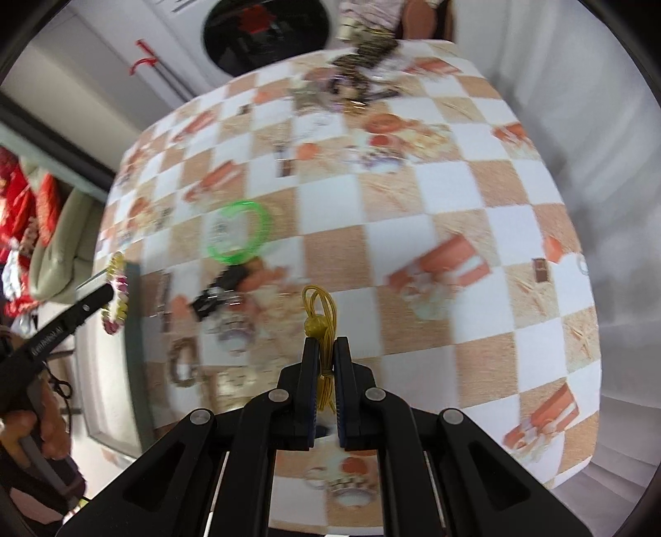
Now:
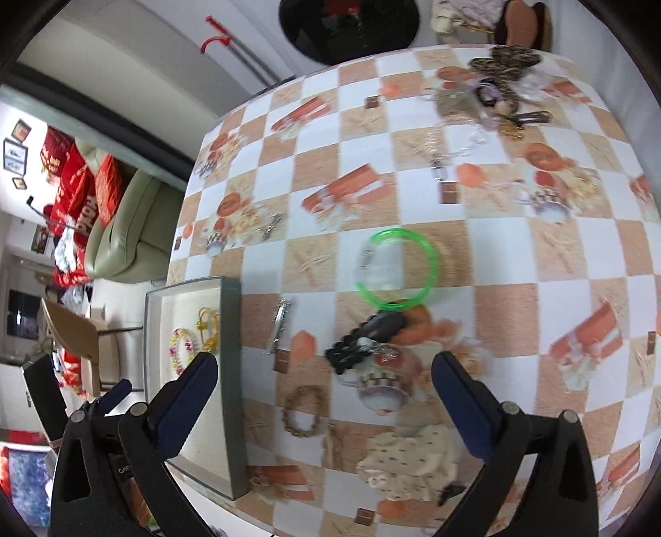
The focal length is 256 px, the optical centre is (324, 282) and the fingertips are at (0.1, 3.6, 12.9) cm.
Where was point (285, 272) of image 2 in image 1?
[169, 251]
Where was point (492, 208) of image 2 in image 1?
[321, 173]
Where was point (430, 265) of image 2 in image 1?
[264, 225]
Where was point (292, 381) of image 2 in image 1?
[174, 338]
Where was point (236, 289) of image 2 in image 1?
[136, 272]
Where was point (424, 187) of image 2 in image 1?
[267, 168]
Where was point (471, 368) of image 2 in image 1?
[303, 304]
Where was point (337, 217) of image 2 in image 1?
[205, 203]
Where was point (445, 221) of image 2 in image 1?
[280, 190]
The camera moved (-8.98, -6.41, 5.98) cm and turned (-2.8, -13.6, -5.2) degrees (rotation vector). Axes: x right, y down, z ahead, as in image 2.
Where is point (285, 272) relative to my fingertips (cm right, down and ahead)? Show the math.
Same point in image 1: (169, 251)
Lens distortion: too large to triangulate
Depth ≈ 28.7 cm
Right of the camera = (x - centre x) · depth / focal length = (285 - 324) · 28.7 / 256 = -4.4 cm
Down from the camera = (y - centre y) · depth / focal length = (272 - 282) · 28.7 / 256 = -1.1 cm
Offset = (right, down, depth) - fingertips = (-4.4, -1.1, 28.7) - (0.1, 3.6, 12.9) = (-4.5, -4.7, 15.8) cm
Between the fingers? no
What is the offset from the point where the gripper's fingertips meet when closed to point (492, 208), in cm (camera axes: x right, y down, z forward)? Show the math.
Same point in image 1: (321, 173)
Lens distortion: too large to triangulate
Depth ≈ 20.0 cm
Right of the camera ≈ 16.2 cm
Down from the camera ≈ -7.1 cm
Offset = (right, down, depth) - fingertips = (16.2, -7.1, 20.0) - (0.1, 3.6, 12.9) = (16.1, -10.7, 7.1) cm
Between the fingers? no
